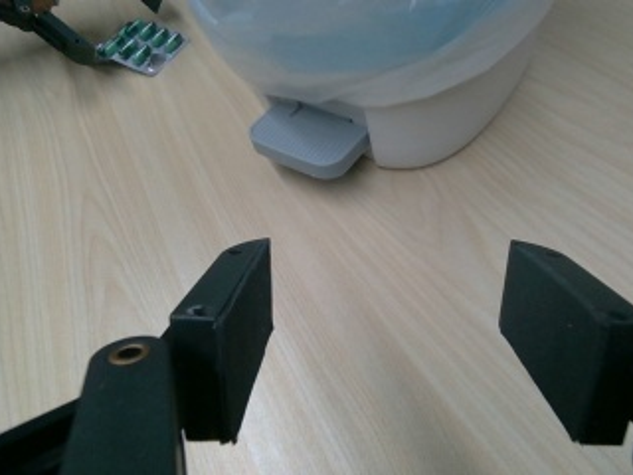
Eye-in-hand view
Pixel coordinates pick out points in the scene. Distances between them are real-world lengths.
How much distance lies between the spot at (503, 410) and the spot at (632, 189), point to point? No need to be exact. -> 14 centimeters
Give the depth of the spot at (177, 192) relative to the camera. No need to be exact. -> 28 centimeters
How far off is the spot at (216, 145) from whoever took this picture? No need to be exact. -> 30 centimeters
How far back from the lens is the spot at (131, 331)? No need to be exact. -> 23 centimeters
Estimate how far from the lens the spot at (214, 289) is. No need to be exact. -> 8 centimeters
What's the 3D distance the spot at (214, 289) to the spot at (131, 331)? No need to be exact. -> 17 centimeters
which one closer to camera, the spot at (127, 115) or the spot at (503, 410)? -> The spot at (503, 410)
